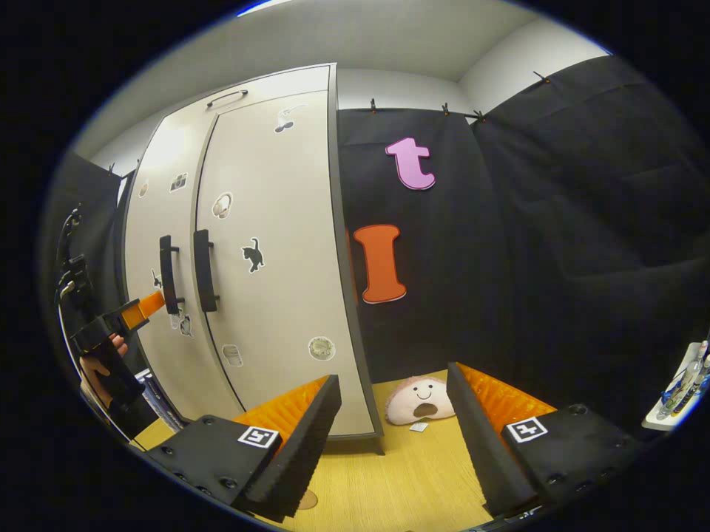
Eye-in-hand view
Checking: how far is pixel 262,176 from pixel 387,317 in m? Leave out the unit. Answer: 0.707
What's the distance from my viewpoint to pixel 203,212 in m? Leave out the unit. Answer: 0.353
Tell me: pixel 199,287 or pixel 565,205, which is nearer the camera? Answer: pixel 199,287
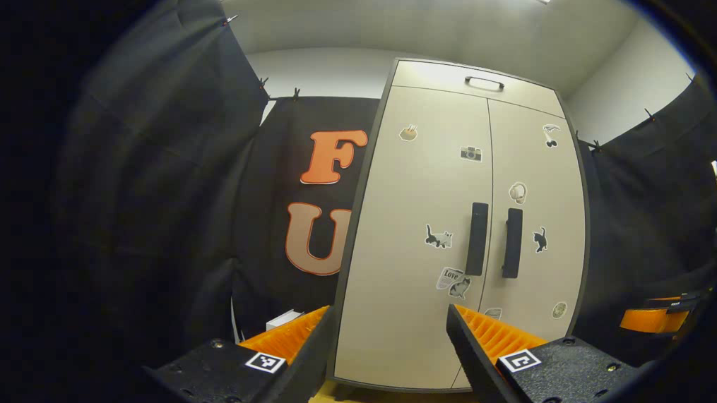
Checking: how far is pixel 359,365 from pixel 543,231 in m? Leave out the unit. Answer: 0.501
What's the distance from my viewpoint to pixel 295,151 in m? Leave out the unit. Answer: 1.110
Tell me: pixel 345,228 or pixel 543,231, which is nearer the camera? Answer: pixel 543,231
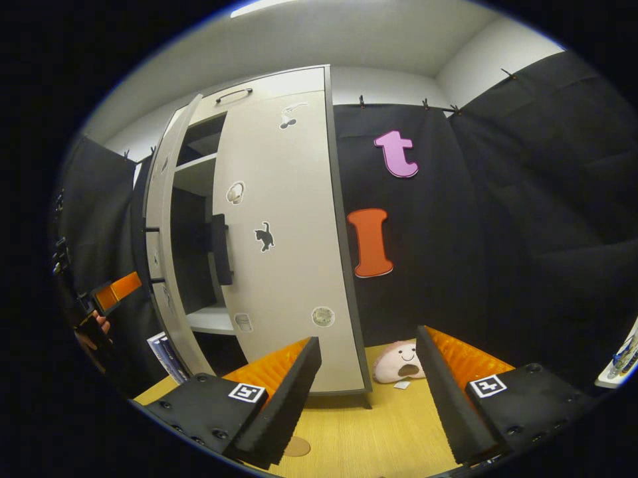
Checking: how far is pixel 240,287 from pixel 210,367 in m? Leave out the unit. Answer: 0.305
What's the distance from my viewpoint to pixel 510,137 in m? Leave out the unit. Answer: 0.518
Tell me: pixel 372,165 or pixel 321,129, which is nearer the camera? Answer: pixel 321,129
